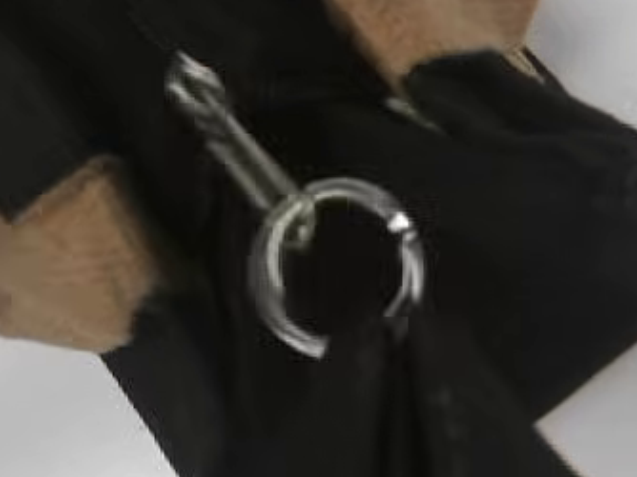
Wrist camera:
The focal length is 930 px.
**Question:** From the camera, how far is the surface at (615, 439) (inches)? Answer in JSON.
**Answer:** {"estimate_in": 11.8}

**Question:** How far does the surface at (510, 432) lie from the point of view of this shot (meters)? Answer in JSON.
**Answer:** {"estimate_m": 0.089}

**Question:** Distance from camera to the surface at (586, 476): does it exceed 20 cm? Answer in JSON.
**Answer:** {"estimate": true}

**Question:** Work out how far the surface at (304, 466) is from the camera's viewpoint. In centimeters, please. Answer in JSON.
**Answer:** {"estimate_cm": 8.4}

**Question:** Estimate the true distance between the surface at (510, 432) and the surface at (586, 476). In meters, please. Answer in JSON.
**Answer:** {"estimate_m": 0.229}

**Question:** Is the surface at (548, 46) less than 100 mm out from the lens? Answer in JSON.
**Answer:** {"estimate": false}

